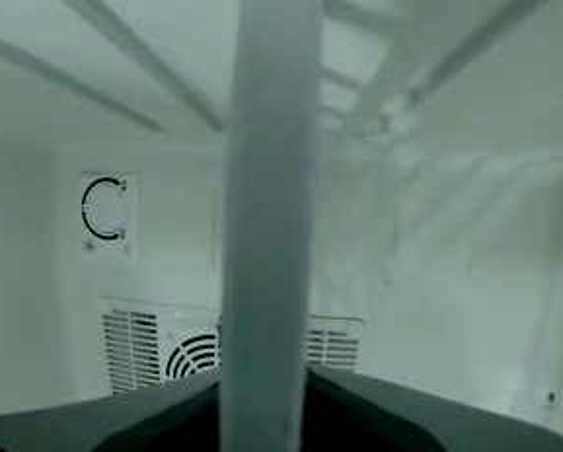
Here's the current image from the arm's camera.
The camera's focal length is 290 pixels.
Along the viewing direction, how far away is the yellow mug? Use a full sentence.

I can't answer that: there isn't a yellow mug in the photo.

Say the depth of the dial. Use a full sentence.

From the lens, the dial is about 19.6 cm away.

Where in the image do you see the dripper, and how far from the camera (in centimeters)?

This photo doesn't show any dripper.

